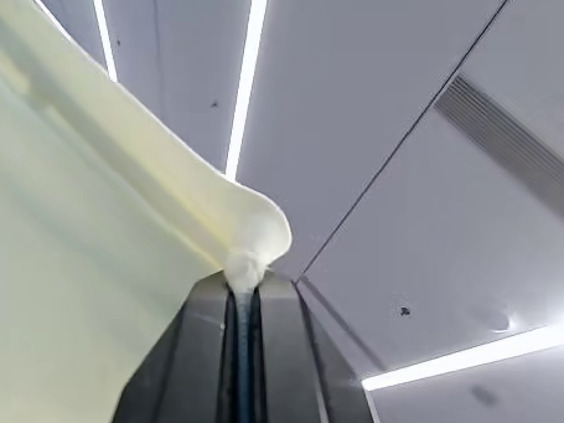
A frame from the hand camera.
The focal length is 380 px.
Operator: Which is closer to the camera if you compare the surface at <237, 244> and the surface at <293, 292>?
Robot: the surface at <293, 292>
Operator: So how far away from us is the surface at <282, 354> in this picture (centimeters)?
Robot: 6cm
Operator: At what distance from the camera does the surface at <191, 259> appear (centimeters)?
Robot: 11cm
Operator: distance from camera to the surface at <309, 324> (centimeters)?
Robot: 7cm
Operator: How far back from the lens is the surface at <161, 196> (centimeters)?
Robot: 12cm
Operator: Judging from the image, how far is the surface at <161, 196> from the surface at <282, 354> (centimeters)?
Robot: 7cm
